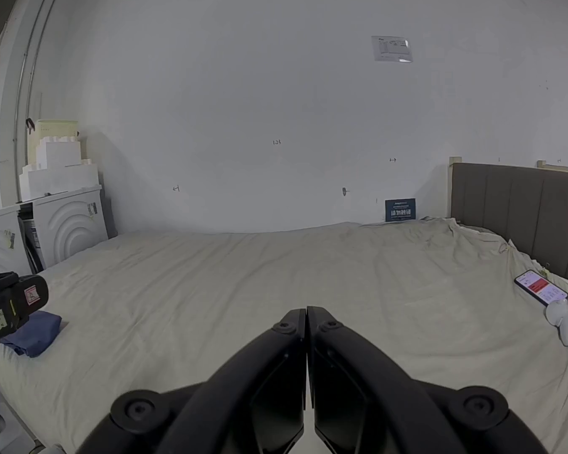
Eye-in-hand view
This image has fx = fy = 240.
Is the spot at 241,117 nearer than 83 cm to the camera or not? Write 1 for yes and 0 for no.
0
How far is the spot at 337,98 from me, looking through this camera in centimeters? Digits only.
109.0
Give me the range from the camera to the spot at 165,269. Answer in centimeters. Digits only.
82.8
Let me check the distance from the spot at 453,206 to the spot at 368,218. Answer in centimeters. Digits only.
46.4
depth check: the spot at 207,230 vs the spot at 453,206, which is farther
spot at 207,230
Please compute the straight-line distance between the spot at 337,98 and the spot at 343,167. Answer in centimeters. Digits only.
36.5
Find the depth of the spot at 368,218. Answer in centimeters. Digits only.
123.1
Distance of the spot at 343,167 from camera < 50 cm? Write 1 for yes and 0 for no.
0
